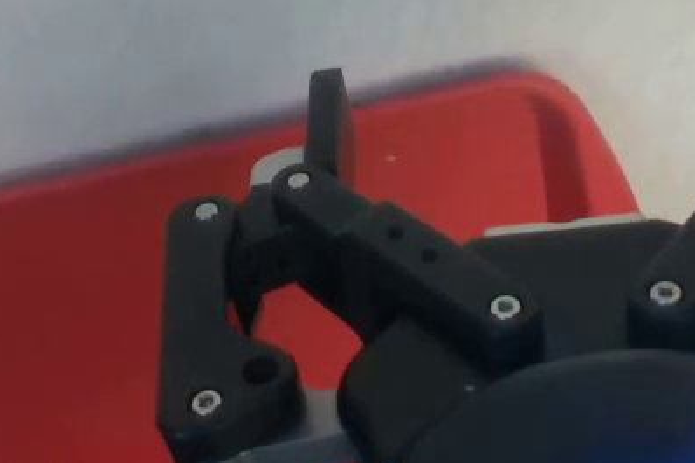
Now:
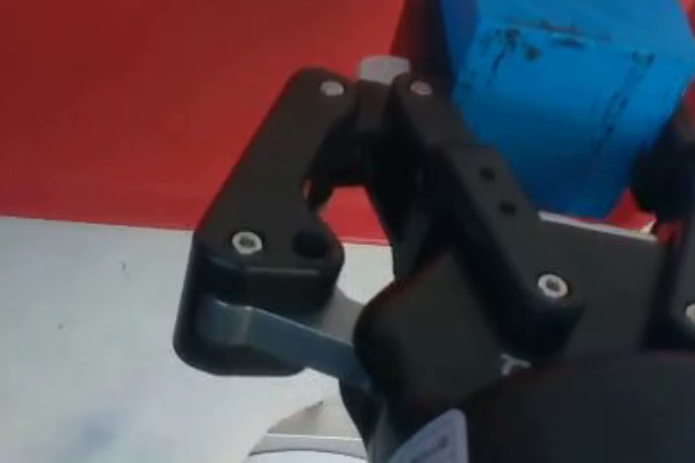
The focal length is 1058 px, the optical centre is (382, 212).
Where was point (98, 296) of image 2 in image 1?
out of view
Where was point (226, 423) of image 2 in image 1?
out of view
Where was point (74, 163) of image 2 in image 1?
out of view
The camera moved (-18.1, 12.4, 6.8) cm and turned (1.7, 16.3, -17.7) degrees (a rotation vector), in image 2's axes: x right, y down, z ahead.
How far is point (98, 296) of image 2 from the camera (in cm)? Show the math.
In image 1: out of view, so can't triangulate
Depth ≈ 46.2 cm
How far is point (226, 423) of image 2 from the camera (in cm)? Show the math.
In image 1: out of view, so can't triangulate
Depth ≈ 50.9 cm
